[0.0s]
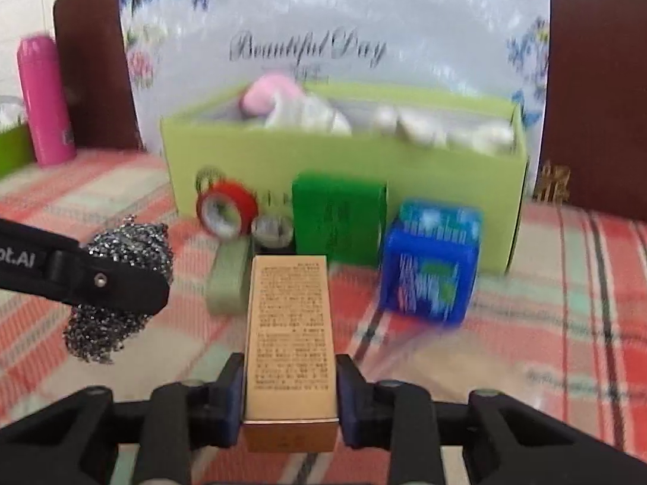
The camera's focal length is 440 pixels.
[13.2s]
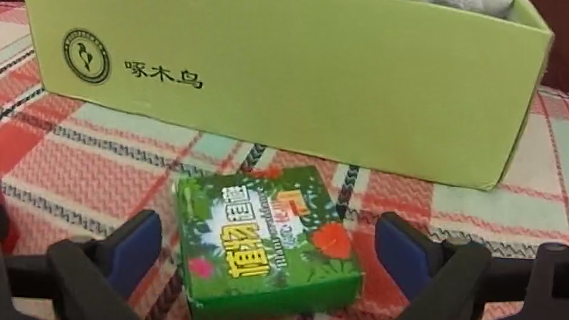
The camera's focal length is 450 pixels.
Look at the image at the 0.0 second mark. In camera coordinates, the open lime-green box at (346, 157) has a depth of 280 millimeters.
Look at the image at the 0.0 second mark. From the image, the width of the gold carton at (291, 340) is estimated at 26 millimeters.
